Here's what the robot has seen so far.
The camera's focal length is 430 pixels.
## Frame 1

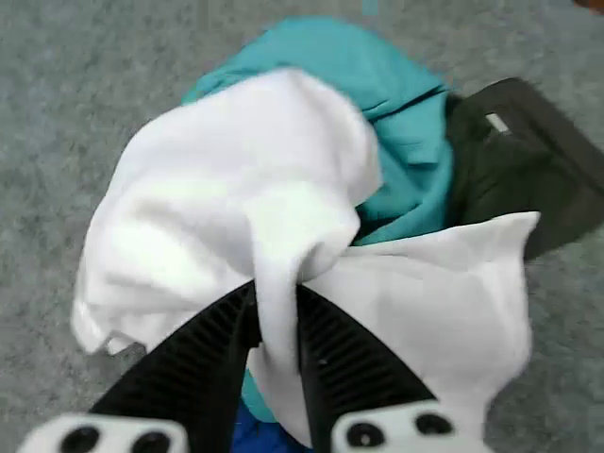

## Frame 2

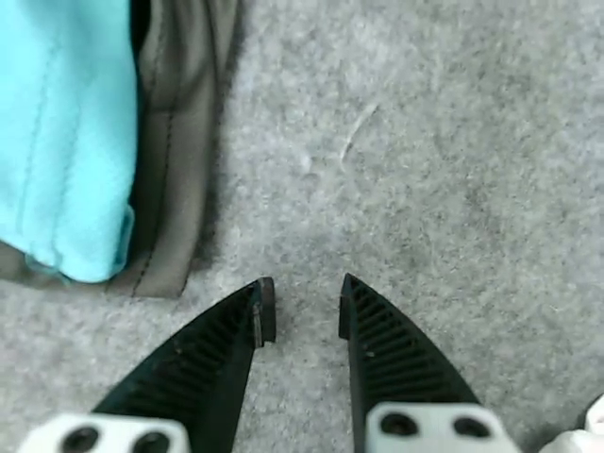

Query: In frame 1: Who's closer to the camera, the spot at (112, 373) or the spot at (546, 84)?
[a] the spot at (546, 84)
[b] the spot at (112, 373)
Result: [b] the spot at (112, 373)
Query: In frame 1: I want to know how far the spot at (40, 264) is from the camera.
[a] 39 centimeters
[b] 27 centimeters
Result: [b] 27 centimeters
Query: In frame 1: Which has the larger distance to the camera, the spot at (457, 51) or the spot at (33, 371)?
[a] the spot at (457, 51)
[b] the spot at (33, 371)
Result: [a] the spot at (457, 51)
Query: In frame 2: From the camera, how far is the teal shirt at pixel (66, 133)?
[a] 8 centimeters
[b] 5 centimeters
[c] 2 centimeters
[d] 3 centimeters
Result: [a] 8 centimeters
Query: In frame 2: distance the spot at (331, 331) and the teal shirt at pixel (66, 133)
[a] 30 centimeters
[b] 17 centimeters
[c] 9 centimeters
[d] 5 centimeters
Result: [c] 9 centimeters
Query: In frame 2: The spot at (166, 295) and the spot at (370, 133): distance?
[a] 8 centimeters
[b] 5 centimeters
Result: [a] 8 centimeters
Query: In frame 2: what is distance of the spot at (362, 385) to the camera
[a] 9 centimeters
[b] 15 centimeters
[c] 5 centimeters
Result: [a] 9 centimeters
